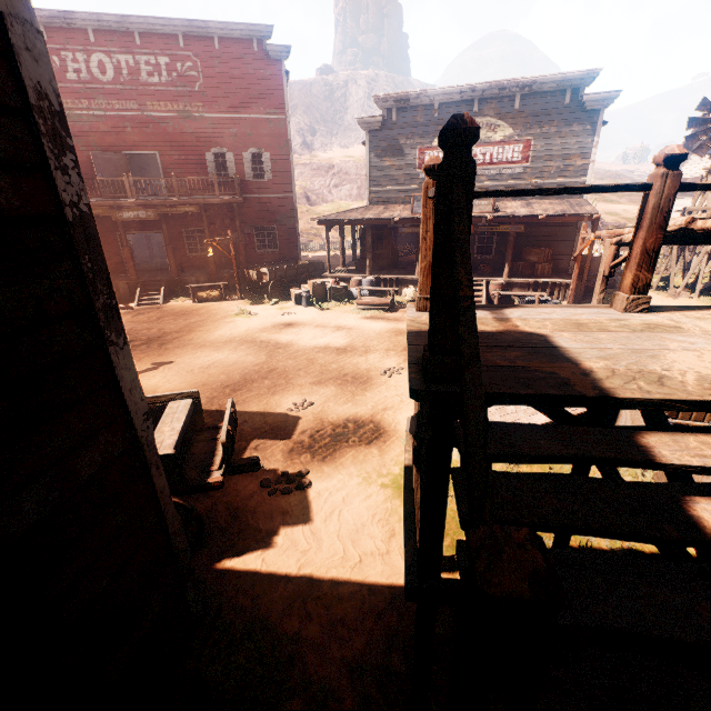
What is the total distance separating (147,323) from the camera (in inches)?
583

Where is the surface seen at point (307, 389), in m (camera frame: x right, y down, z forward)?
(-1.23, 0.86, 9.03)

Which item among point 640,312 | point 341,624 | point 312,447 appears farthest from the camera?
point 312,447

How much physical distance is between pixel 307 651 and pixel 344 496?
7.02 ft

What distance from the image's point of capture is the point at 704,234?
240 inches

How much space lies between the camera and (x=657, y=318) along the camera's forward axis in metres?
2.72

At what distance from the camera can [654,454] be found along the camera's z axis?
1.57 metres

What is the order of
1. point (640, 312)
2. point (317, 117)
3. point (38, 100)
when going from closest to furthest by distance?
point (38, 100) → point (640, 312) → point (317, 117)

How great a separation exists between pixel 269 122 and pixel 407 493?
22664mm

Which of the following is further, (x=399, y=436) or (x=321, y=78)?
(x=321, y=78)

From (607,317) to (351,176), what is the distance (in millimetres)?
61184

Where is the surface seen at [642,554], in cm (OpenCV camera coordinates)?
(368, 256, 456)

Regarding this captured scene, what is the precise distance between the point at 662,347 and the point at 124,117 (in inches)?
968

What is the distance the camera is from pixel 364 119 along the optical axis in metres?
16.8

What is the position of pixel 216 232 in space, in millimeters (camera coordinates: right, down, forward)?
(-8358, -7359, 21312)

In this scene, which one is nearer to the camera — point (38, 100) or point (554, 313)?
point (38, 100)

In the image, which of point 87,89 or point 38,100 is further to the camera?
point 87,89

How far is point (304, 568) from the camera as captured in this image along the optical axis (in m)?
4.54

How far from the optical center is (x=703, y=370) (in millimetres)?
1883

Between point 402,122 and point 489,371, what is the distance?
18444mm

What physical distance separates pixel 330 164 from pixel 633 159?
6792cm

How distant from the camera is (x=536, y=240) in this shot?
16.9 m

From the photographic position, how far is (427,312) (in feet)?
9.98
